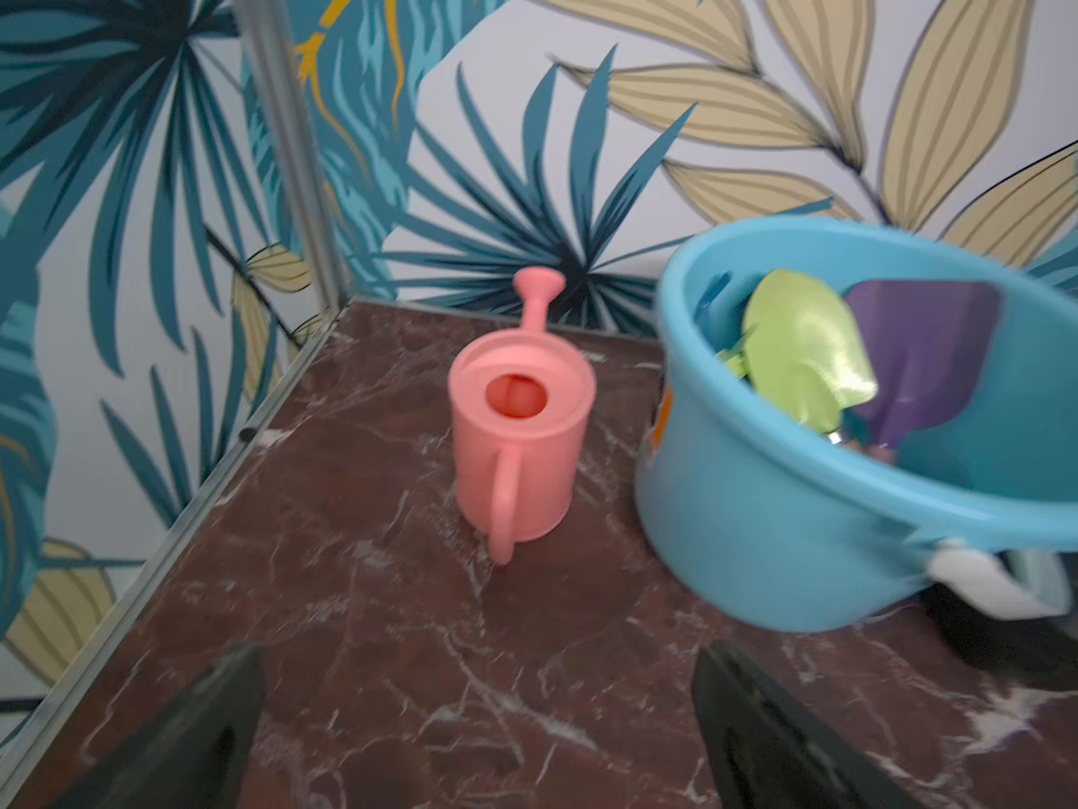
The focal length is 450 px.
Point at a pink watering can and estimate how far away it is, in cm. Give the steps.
Location: (521, 427)
Edge pixels: (452, 420), (590, 410)
Apparent size = sqrt((590 - 452)^2 + (420 - 410)^2) = 138 px
Real size: about 8.4 cm
Depth = focal length * real size / apparent size = 450 * 8.4 / 138 = 27.4 cm
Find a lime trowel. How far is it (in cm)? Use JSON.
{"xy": [804, 358], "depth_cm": 29.0}
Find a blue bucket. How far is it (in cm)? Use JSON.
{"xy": [778, 532], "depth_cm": 22.2}
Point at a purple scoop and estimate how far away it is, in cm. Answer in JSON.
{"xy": [923, 351], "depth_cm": 28.5}
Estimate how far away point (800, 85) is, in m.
0.36
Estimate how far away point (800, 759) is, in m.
0.07
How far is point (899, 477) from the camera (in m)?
0.16
